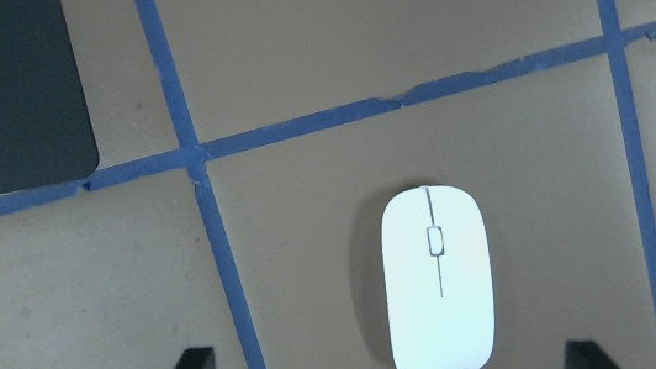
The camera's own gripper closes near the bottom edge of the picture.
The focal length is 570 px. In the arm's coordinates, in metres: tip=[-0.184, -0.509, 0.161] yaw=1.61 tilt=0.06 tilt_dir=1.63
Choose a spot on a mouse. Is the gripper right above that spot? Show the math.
Mouse: pixel (435, 248)
Spot straight below the gripper: (348, 228)
Offset right in the picture ≈ 0.045 m
Offset up in the picture ≈ -0.008 m
Picture right, in the arm's axes = (cos(yaw), sin(yaw)) = (cos(1.61), sin(1.61)) = (-0.039, 0.999)
Picture up, in the arm's axes = (-sin(yaw), cos(yaw)) = (-0.999, -0.039)
Move = offset right * picture right + offset up * picture up = 0.045 * (-0.039, 0.999) + (-0.008) * (-0.999, -0.039) = (0.006, 0.045) m
Goal = tip + move = (-0.184, -0.509) + (0.006, 0.045) = (-0.178, -0.464) m
Distance to move = sqrt(0.006^2 + 0.045^2) = 0.045 m
Lined up (within 0.02 m)? 0.045 >= 0.02, so no
